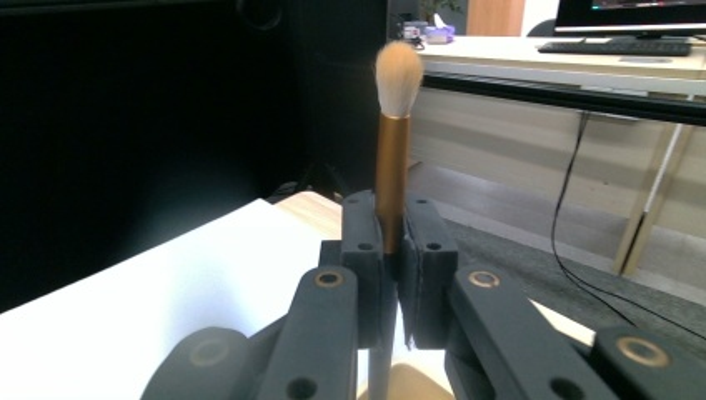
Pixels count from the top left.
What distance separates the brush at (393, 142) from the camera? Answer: 8.4 cm
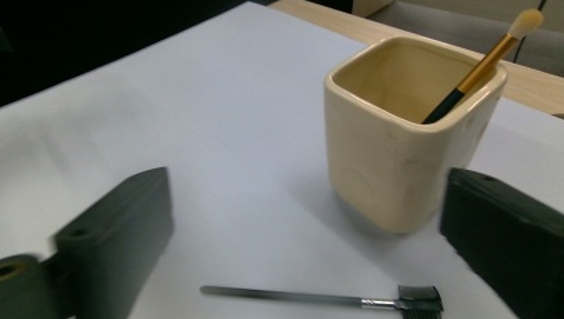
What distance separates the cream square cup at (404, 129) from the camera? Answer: 14.9 cm
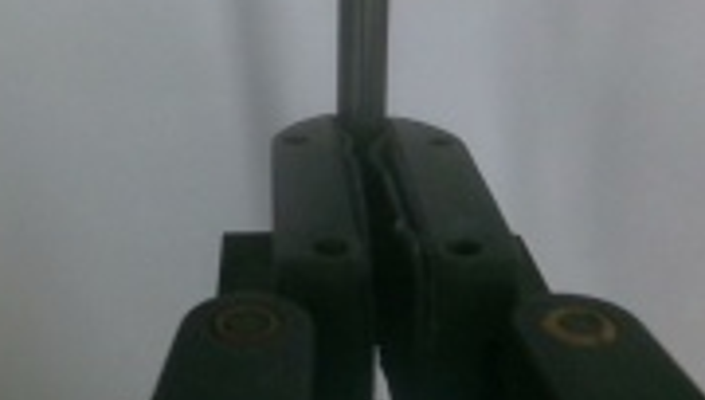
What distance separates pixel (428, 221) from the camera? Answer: 8.0 cm
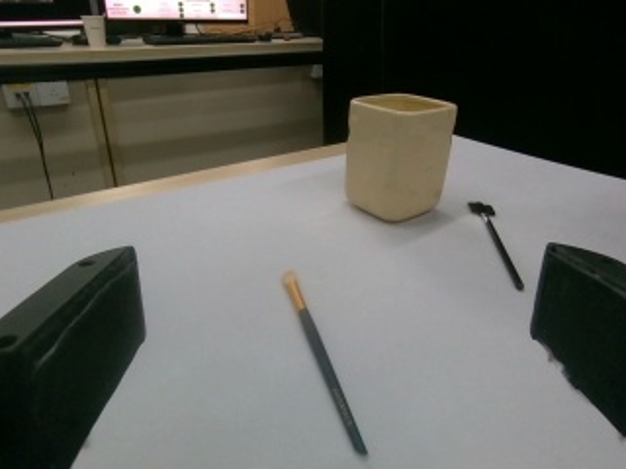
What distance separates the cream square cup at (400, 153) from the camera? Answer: 39.1 cm
